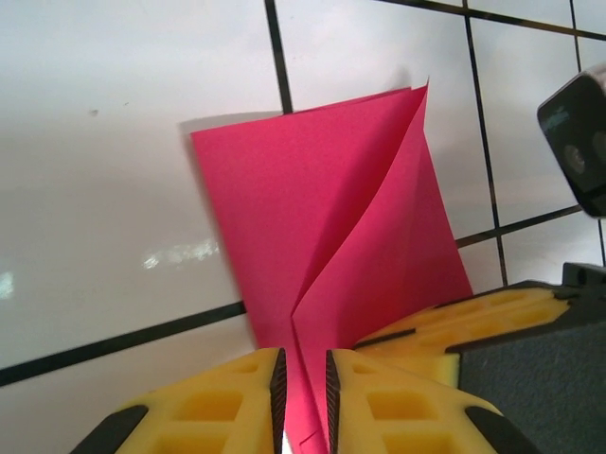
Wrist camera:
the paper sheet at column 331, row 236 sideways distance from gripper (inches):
right by 0.3
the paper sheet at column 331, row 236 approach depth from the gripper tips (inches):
1.6
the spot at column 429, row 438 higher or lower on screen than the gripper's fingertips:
lower
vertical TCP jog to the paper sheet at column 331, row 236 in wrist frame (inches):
up by 0.6
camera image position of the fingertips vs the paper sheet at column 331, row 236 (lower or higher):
lower
